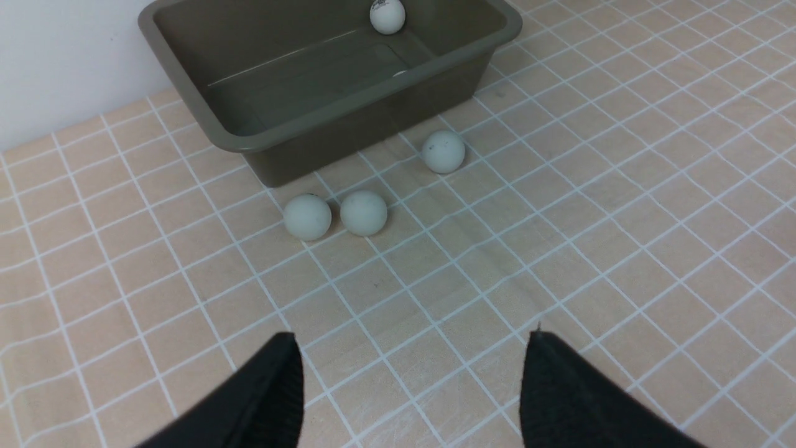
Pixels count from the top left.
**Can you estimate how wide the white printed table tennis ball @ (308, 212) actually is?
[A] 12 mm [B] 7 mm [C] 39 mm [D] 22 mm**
C

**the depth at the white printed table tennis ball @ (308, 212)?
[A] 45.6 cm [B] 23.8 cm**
A

